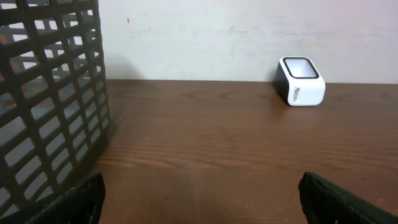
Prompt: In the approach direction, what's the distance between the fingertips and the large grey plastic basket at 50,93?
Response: 0.112 metres

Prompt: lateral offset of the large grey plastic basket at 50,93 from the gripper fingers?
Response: Left 0.146 metres

